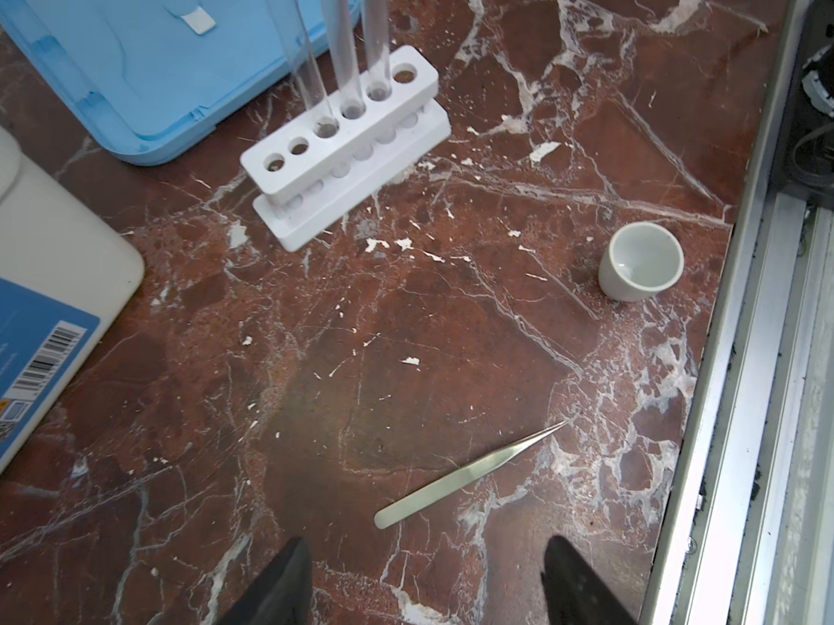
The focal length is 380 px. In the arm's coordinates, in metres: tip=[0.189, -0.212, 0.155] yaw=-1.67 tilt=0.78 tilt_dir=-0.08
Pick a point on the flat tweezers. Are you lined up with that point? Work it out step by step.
Flat tweezers: pixel (466, 476)
Spot straight below the gripper: (430, 508)
Gap right in the image ≈ 0.023 m
Gap up in the image ≈ 0.017 m
Image right, in the arm's axes = (cos(yaw), sin(yaw)) = (cos(-1.67), sin(-1.67)) = (-0.099, -0.995)
Image up, in the arm's axes = (-sin(yaw), cos(yaw)) = (0.995, -0.099)
Move = gap right · image right + gap up · image up = 0.023 · (-0.099, -0.995) + 0.017 · (0.995, -0.099) = (0.015, -0.025) m
New position = tip + move = (0.189, -0.212) + (0.015, -0.025) = (0.204, -0.237) m
Distance to move = √(0.015² + (-0.025)²) = 0.029 m
Lined up (within 0.02 m)? 0.029 ≥ 0.02, so no
